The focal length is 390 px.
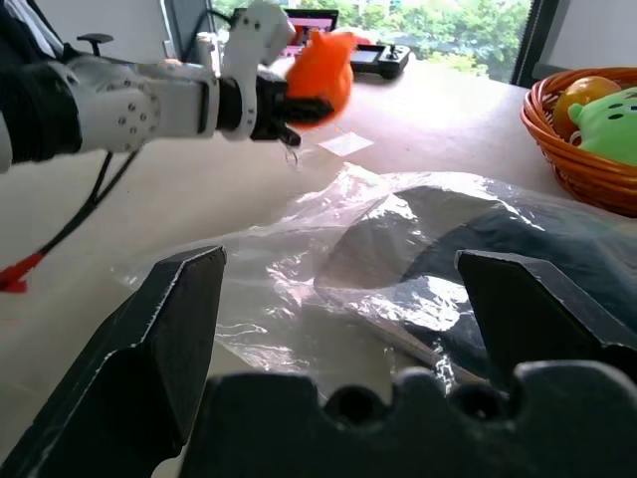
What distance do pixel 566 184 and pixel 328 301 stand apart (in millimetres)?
280

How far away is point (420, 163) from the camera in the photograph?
455 mm

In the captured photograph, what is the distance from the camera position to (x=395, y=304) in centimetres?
23.2

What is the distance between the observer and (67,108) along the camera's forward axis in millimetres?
245

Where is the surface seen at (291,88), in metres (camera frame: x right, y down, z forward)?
(-0.022, -0.146, 0.378)

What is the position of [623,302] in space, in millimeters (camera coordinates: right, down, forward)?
(152, 31, 190)

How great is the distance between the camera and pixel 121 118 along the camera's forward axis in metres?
0.273

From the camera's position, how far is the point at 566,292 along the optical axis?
0.224 ft

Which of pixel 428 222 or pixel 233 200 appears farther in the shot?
pixel 233 200

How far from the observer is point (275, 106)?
36.0 cm

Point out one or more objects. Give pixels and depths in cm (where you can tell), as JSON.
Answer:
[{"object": "bag", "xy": [299, 249]}, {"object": "cap", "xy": [483, 228], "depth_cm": 25.0}]

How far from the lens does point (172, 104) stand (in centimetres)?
30.0

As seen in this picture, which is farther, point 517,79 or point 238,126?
point 517,79

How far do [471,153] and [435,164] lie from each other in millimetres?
59

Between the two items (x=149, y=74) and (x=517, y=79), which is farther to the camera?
(x=517, y=79)

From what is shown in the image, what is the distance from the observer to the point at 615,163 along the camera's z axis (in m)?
0.292

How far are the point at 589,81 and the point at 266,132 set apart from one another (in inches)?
12.43
